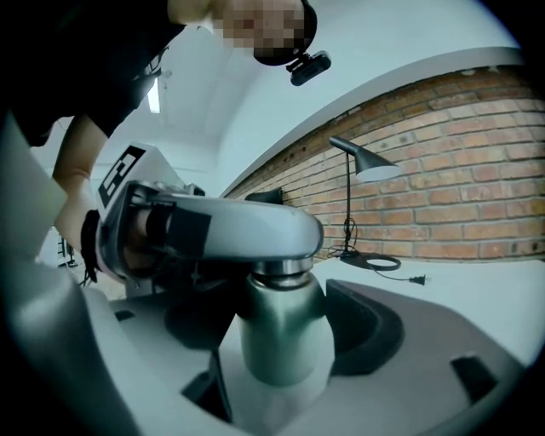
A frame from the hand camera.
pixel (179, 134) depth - 2415 mm.
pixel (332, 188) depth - 609 mm.
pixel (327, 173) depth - 635 mm.
